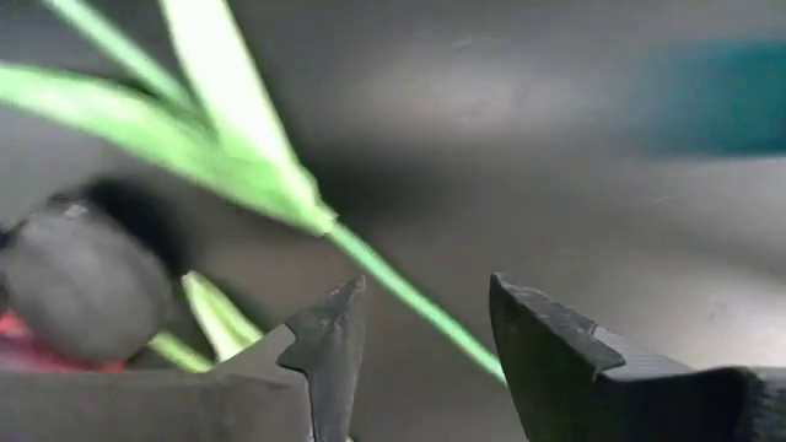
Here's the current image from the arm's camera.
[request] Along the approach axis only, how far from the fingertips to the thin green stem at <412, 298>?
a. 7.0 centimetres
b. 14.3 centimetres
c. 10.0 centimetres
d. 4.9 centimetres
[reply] d.
